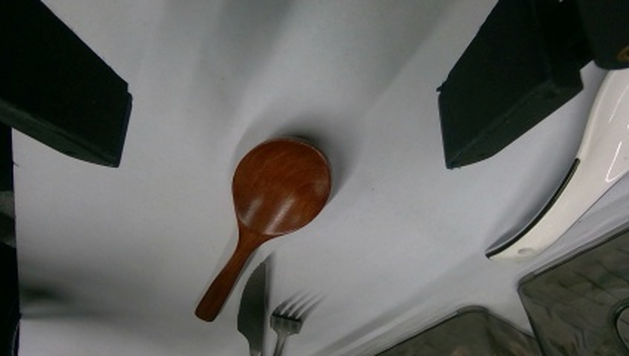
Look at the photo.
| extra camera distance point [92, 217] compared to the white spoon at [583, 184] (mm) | 77 |
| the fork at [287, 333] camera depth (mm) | 238 |
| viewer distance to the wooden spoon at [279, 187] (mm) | 137 |
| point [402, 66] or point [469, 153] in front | point [469, 153] |
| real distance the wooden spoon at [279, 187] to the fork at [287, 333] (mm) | 150 |
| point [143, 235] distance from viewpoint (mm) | 199 |
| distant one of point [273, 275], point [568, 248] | point [273, 275] |
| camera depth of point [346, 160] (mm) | 144 |
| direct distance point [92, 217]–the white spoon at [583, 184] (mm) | 250 |
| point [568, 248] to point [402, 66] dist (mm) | 125 |
